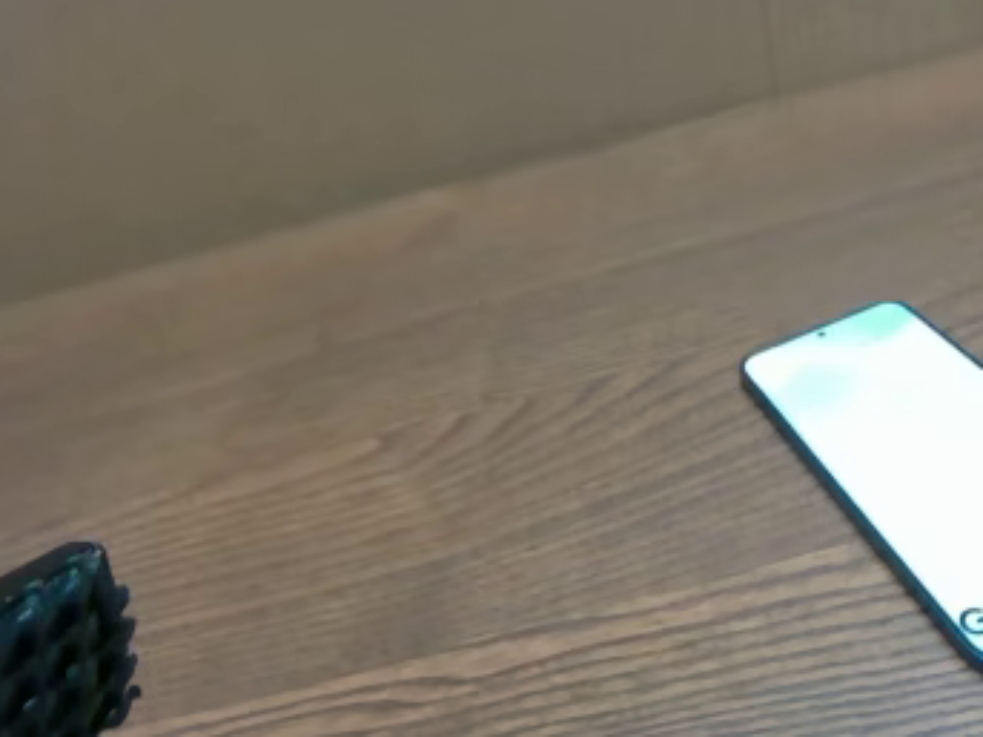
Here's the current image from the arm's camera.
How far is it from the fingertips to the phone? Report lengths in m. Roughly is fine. 0.24 m
